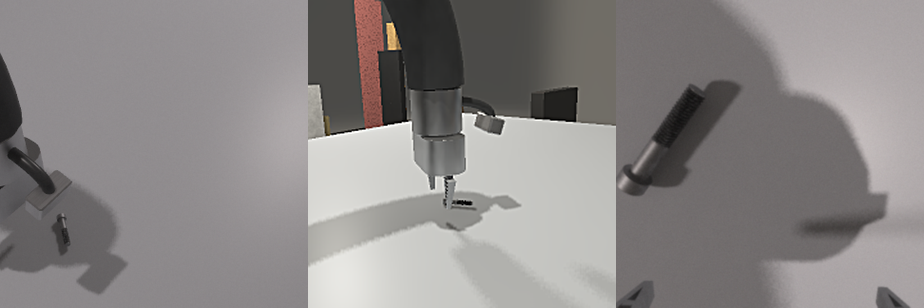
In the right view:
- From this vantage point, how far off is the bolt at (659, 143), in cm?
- Roughly 12.1 cm.
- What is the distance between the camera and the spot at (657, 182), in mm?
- Roughly 136 mm.
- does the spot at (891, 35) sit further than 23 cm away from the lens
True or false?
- False.
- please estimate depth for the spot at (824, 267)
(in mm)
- Roughly 144 mm.
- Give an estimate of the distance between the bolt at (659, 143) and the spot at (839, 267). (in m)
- Roughly 0.092 m.
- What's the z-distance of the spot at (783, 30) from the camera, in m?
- Roughly 0.118 m.
